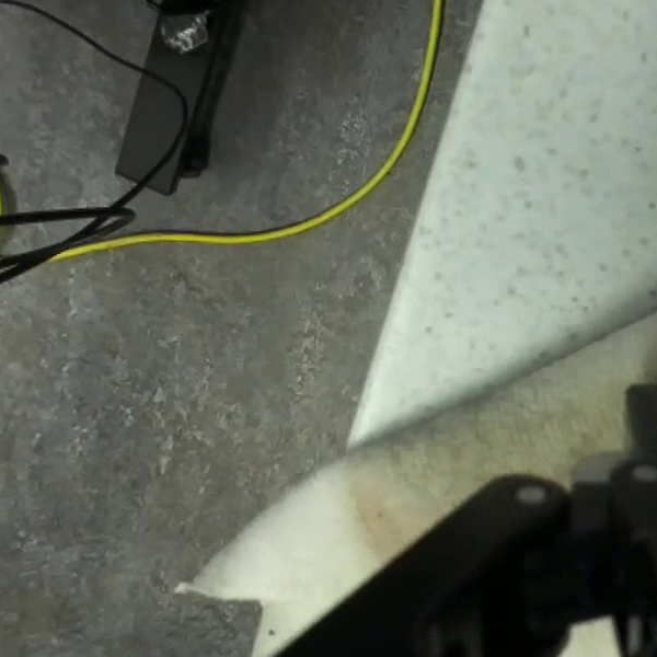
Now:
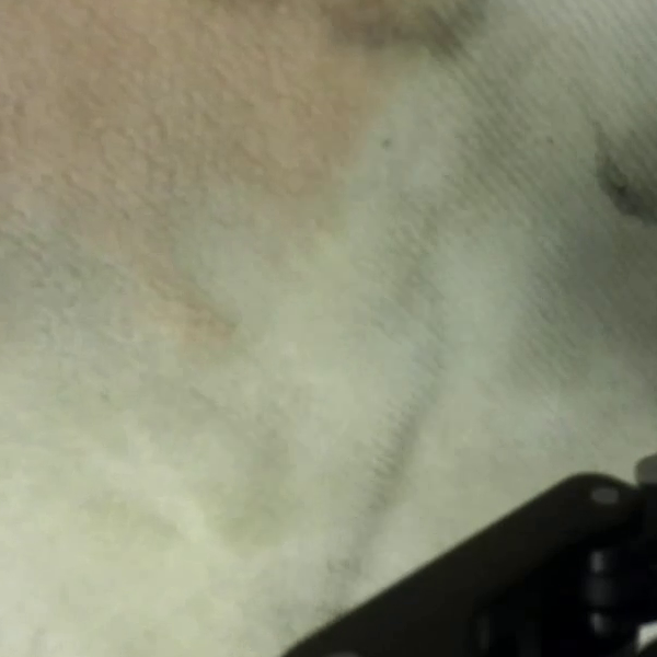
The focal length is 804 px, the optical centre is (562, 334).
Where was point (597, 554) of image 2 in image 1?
on the gripper
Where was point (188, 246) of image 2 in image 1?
hidden
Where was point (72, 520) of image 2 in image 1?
hidden
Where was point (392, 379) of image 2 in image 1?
out of view
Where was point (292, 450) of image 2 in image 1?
out of view
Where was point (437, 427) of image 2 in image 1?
out of view
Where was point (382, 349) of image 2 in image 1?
out of view
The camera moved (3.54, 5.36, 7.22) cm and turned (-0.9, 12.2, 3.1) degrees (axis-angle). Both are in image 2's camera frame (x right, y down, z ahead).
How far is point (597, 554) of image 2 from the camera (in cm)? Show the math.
In image 1: it moves with the camera, so can't triangulate
Depth by eye: about 11.4 cm
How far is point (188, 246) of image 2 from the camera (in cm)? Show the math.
In image 1: hidden, so can't triangulate
Depth by eye: about 13.6 cm
